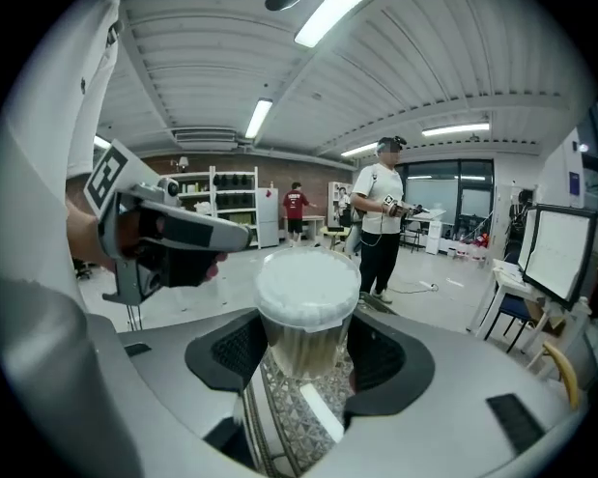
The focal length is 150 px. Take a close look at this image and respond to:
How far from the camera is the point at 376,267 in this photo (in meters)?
1.177

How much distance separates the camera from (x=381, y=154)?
100.4 cm

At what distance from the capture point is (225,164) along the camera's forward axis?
3.289 metres

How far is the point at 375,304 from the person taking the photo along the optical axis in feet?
1.960

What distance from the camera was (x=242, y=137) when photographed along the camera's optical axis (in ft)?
9.875

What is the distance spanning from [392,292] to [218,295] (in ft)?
7.512

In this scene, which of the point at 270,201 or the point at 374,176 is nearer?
the point at 374,176

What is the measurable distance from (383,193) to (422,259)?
9.035ft

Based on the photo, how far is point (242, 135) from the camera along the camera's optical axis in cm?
300.8

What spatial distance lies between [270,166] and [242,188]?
3.983 ft

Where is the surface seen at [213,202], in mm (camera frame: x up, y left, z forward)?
(799, 1867, 2913)

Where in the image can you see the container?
(305, 330)

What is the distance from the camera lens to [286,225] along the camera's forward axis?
4250mm

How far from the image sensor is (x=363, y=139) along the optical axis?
311.9cm

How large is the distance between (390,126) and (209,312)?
4.040m

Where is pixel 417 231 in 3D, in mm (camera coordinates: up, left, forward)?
(200, -3083, 3128)

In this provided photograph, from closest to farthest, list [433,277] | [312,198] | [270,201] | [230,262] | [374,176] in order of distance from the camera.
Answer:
[374,176], [433,277], [230,262], [270,201], [312,198]

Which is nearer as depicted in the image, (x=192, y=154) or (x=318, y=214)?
(x=192, y=154)
